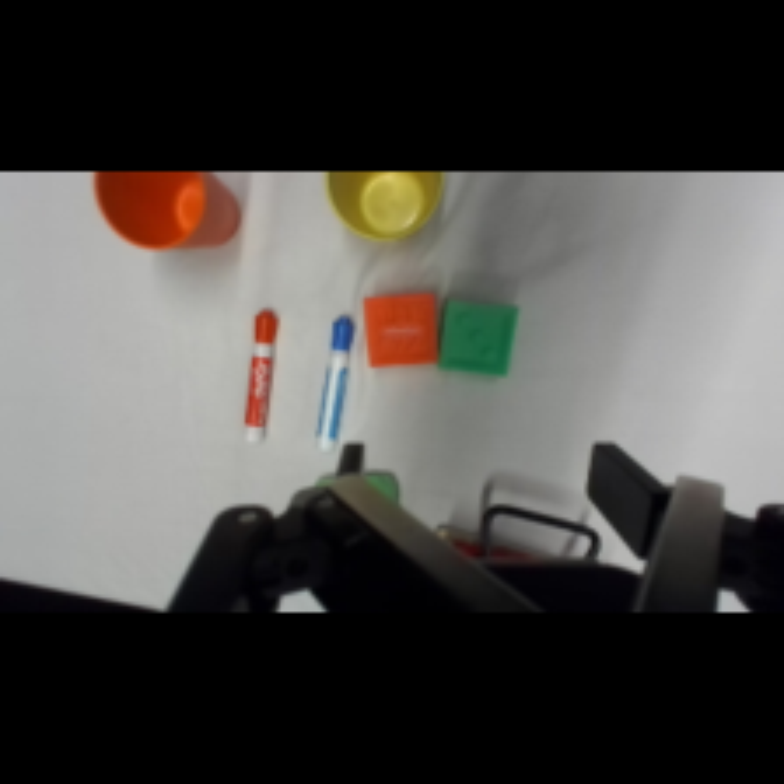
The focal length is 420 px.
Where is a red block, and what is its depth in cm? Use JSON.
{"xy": [400, 330], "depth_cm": 34.4}
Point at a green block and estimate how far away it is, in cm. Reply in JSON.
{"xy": [474, 337], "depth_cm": 33.9}
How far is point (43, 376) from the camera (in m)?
0.406
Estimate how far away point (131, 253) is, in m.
0.376
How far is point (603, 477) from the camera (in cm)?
13.7
